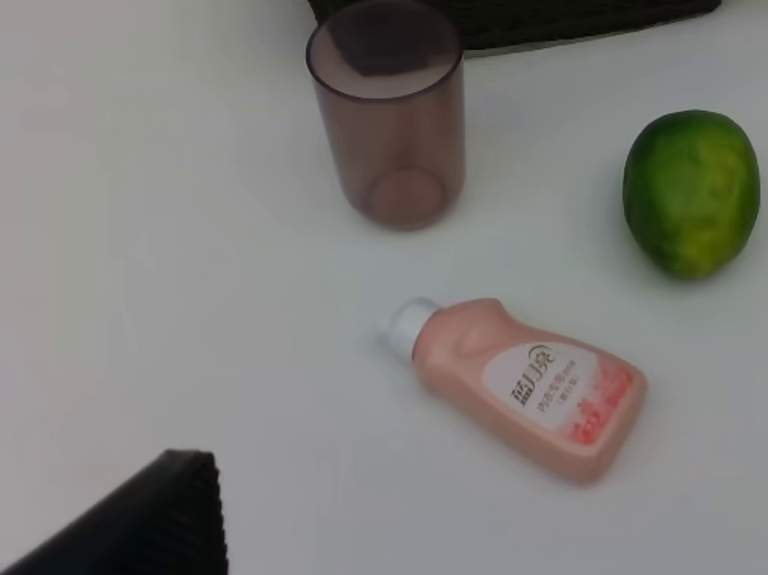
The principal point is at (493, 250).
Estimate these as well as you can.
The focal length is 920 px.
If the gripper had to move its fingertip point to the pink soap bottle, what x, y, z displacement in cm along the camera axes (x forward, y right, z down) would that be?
(25.2, 1.9, 2.8)
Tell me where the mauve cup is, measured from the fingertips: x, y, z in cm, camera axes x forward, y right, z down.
(30.8, -5.4, -12.2)
